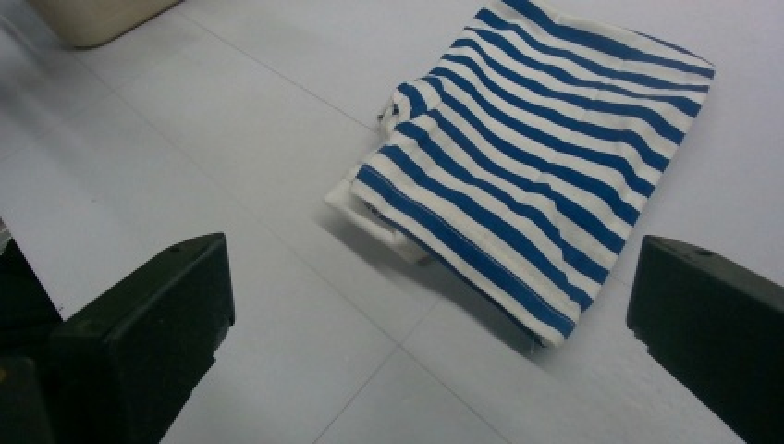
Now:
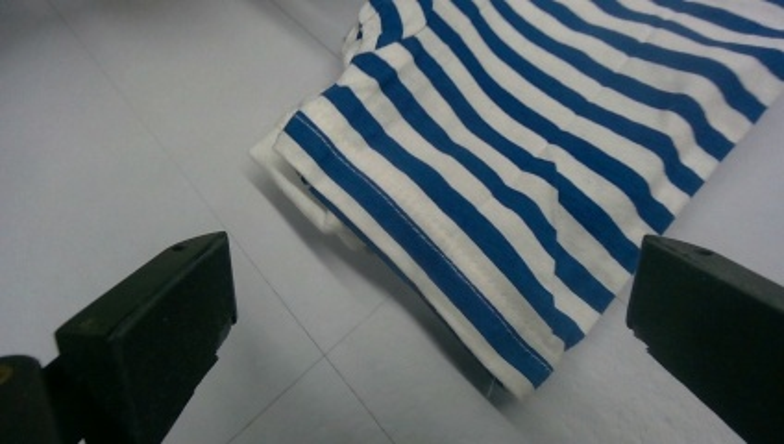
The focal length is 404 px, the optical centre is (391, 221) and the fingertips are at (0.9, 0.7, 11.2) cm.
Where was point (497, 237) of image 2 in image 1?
[519, 236]
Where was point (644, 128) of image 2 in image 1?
[606, 155]
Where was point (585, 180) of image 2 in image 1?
[572, 193]
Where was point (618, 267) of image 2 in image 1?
[607, 250]
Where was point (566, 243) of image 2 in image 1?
[567, 237]
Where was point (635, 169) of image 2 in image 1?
[606, 182]
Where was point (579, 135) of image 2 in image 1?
[562, 164]
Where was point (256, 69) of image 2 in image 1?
[310, 144]
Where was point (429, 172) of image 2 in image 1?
[463, 198]
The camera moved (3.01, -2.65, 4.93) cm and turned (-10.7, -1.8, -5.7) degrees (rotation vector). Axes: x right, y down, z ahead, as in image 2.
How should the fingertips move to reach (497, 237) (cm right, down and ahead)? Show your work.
Match in image 1: (519, 236)
Lens distortion: small
Without the rotation = (519, 236) rotated by (10.7, 1.8, 5.7) degrees = (536, 174)
Disparity in y = 174 - 237 = -63 px
Pixels from centre = 174 - 221 = -47 px
Depth = (focal length * move down - pixels from centre * move ahead) / disparity = (404 * (-2.65) - (-47) * 4.93) / (-63) = (-1070.6 - (-231.71)) / (-63) = -838.89 / (-63) = 13.3 cm
Right of the camera = (x - centre x) * depth / focal length = (497 - 391) * 13.3 / 404 = 3.5 cm
Down from the camera = (y - centre y) * depth / focal length = (237 - 221) * 13.3 / 404 = 0.5 cm
Offset = (right, down, depth) - fingertips = (3.5, 0.5, 13.3) - (0.9, 0.7, 11.2) = (2.6, -0.2, 2.1) cm
If I closed now, would that point be between the fingertips? no
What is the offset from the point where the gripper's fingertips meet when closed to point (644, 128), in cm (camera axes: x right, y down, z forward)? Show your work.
Match in image 1: (606, 155)
Lens distortion: small
Without the rotation = (606, 155) rotated by (10.7, 1.8, 5.7) degrees = (643, 97)
Disparity in y = 97 - 128 = -31 px
Pixels from centre = 97 - 221 = -124 px
Depth = (focal length * move down - pixels from centre * move ahead) / disparity = (404 * (-2.65) - (-124) * 4.93) / (-31) = (-1070.6 - (-611.32)) / (-31) = -459.28 / (-31) = 14.8 cm
Right of the camera = (x - centre x) * depth / focal length = (644 - 391) * 14.8 / 404 = 9.3 cm
Down from the camera = (y - centre y) * depth / focal length = (128 - 221) * 14.8 / 404 = -3.4 cm
Offset = (right, down, depth) - fingertips = (9.3, -3.4, 14.8) - (0.9, 0.7, 11.2) = (8.4, -4.1, 3.6) cm
If I closed now, would that point be between the fingertips? no
